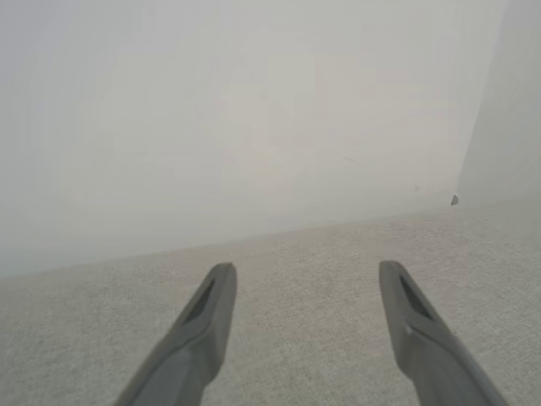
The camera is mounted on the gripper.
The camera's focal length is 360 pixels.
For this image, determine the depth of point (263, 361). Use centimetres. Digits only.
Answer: 20.9
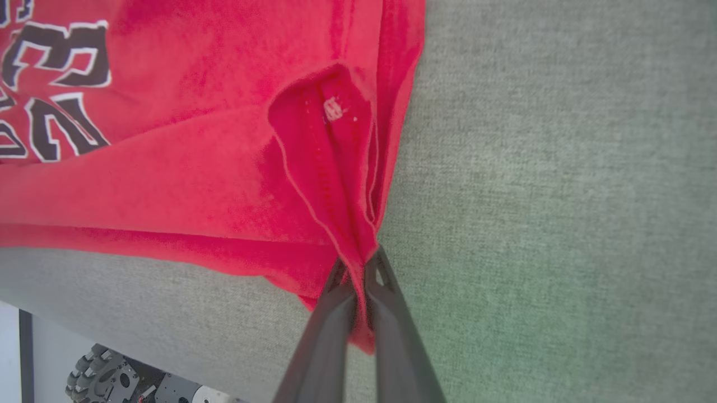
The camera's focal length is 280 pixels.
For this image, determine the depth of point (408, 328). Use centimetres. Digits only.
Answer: 6.3
